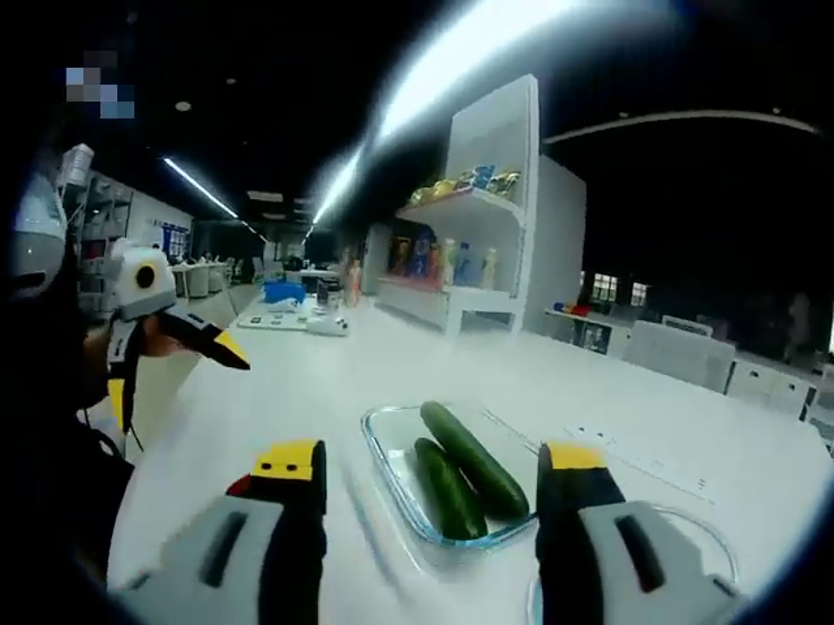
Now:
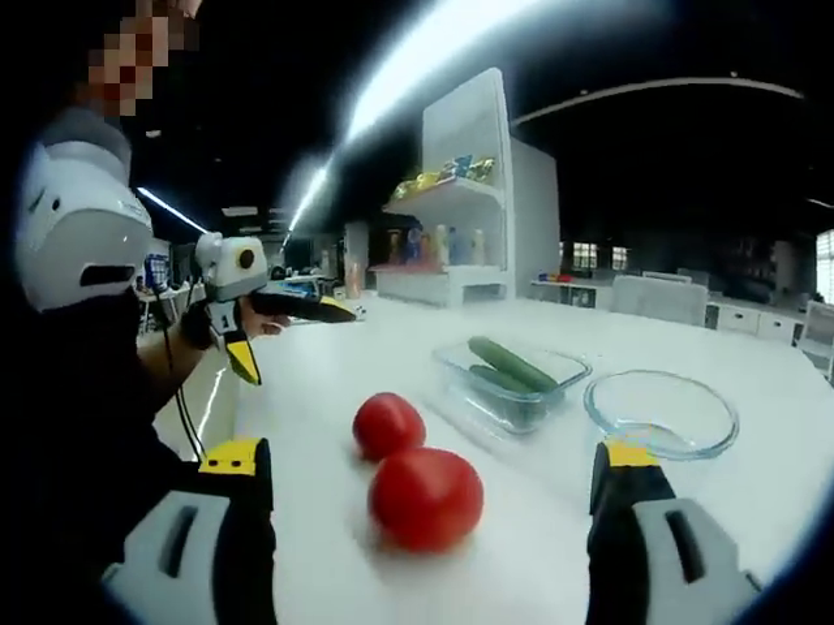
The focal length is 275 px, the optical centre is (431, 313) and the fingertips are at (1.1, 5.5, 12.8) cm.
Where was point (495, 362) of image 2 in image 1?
[445, 444]
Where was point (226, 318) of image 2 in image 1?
[121, 343]
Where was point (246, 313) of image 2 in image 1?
[156, 332]
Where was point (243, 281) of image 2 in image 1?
[142, 302]
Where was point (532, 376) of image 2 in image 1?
[486, 476]
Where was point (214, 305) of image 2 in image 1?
[118, 324]
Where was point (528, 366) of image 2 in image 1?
[486, 458]
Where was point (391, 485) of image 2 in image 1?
out of view
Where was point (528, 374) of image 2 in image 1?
[482, 472]
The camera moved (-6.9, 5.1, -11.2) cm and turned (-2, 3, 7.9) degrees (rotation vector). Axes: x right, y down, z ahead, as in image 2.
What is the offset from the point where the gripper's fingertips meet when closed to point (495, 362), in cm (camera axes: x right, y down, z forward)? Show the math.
Same point in image 1: (445, 444)
Lens distortion: too large to triangulate
Depth by eye ≈ 36.8 cm
Right of the camera ≈ 8.9 cm
Down from the camera ≈ 6.7 cm
From the fingertips = (right, down, depth) − fingertips = (8.9, 6.7, 36.8) − (1.1, 5.5, 12.8) = (7.8, 1.2, 24.0) cm
Would the fingertips close on that exact spot? no
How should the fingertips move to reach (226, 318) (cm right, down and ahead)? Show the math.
Same point in image 1: (121, 343)
Lens distortion: too large to triangulate
Depth by eye ≈ 21.6 cm
Right of the camera ≈ -20.3 cm
Down from the camera ≈ 0.4 cm
From the fingertips = (right, down, depth) − fingertips = (-20.3, 0.4, 21.6) − (1.1, 5.5, 12.8) = (-21.4, -5.1, 8.8) cm
Would the fingertips close on that exact spot? no
